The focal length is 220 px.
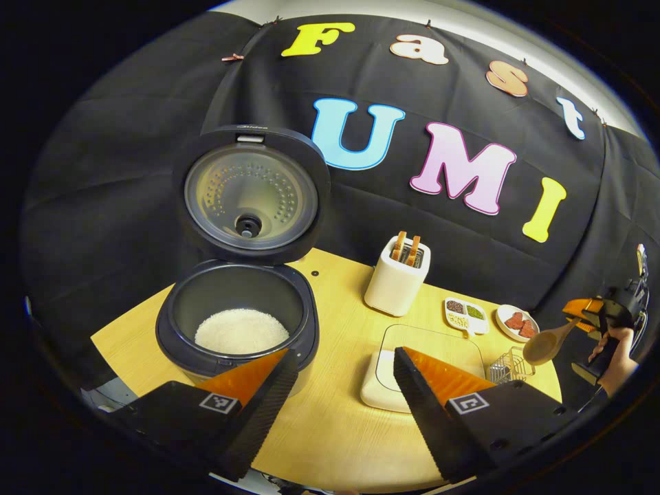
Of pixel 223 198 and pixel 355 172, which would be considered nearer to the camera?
pixel 223 198

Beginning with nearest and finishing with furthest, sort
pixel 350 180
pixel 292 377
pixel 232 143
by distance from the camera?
pixel 292 377 < pixel 232 143 < pixel 350 180

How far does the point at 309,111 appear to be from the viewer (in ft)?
2.24

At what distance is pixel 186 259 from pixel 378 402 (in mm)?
1018

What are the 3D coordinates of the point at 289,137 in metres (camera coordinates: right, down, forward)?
(-0.048, -0.142, 0.218)

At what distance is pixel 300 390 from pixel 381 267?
13.78 inches

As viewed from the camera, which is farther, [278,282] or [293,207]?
[278,282]

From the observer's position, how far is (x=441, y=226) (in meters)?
0.71

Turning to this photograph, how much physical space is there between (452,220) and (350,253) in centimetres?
41.2

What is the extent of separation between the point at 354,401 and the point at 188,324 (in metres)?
0.31

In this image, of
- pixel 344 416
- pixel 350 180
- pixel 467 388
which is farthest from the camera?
pixel 350 180

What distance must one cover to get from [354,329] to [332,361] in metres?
0.12

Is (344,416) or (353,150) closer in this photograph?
(344,416)

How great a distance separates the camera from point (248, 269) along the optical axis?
1.187 ft

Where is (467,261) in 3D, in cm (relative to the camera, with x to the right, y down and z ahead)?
(52.4, 6.0, 72.3)

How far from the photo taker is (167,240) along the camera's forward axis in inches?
30.20

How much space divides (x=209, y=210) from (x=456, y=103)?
0.84 meters

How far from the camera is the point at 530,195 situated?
1.764 feet

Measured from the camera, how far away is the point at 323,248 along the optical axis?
0.88 m

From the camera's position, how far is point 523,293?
674 mm

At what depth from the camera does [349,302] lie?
561 mm

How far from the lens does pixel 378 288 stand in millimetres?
521

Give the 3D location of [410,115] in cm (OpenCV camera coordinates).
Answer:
(26.8, -52.2, 59.4)
